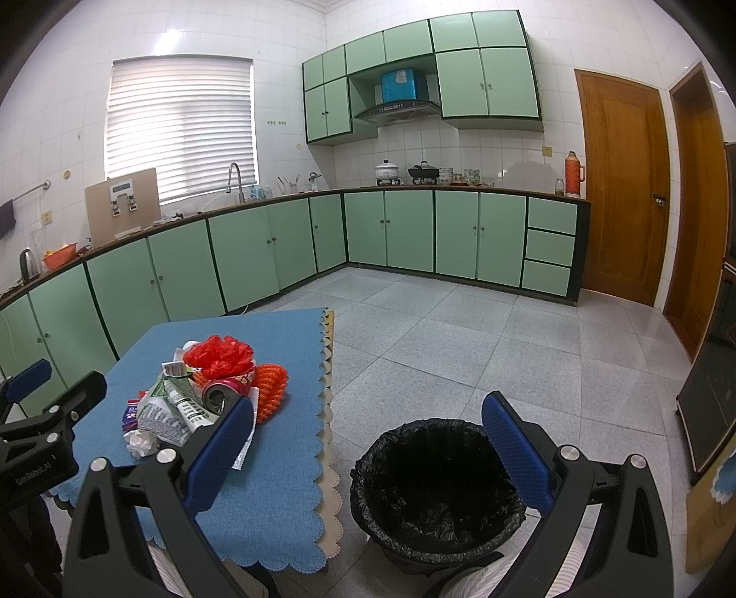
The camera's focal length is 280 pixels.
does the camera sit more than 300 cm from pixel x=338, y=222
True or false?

False.

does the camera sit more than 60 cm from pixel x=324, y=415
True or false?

False.

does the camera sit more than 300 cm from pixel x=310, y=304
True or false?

False.

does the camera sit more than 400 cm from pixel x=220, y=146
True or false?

False.

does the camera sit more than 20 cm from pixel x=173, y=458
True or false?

False.

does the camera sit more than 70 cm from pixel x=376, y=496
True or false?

False.

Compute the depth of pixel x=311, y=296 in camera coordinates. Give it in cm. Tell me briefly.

The depth is 218 cm.

